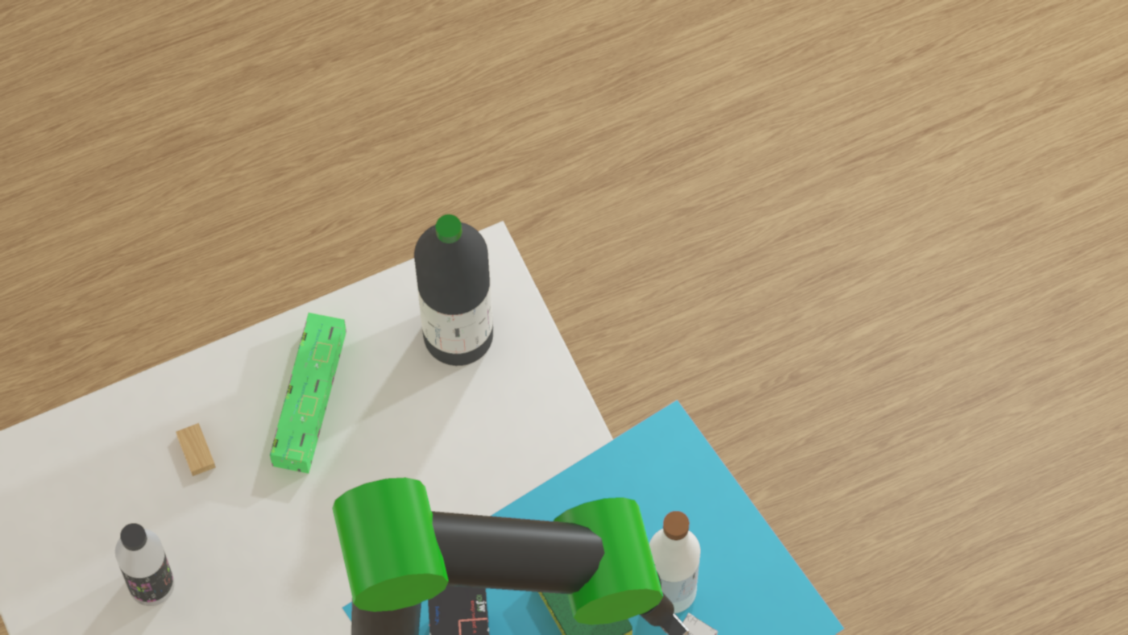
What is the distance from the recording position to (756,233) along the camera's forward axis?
4.762 m

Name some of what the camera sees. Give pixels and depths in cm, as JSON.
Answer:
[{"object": "block", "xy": [195, 449], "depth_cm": 389.7}, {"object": "box", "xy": [308, 392], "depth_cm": 390.0}]

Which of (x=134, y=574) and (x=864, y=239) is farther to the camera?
(x=864, y=239)

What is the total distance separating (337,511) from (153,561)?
742 mm

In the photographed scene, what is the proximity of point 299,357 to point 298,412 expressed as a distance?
0.073 m

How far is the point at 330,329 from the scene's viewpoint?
3934 millimetres

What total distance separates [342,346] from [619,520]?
877 millimetres

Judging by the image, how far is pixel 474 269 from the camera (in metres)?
3.741

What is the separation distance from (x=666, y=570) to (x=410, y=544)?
749 millimetres

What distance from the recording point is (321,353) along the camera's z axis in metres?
3.921

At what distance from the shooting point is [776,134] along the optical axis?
4829mm

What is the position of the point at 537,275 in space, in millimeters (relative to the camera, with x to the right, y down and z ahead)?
(-40, -63, 4737)

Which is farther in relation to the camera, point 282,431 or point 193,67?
point 193,67

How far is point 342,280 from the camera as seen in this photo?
4.735 meters

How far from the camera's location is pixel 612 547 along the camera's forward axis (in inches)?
124.03

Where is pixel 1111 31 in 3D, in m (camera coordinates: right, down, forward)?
(0.839, -0.438, 4.897)

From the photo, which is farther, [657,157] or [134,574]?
[657,157]

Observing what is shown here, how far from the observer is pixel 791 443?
4.625 meters
